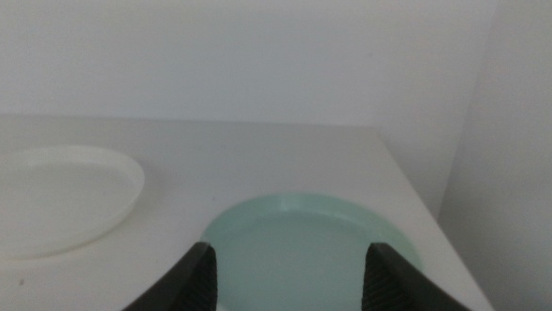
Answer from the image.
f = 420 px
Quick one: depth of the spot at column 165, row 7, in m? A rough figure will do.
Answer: The depth is 0.56 meters.
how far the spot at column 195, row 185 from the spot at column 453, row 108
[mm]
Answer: approx 420 millimeters
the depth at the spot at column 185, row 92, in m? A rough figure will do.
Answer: Depth: 0.61 meters.
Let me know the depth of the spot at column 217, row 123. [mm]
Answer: It's about 642 millimeters away.
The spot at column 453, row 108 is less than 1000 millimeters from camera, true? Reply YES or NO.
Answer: YES
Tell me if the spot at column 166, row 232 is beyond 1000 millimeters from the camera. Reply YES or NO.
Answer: NO
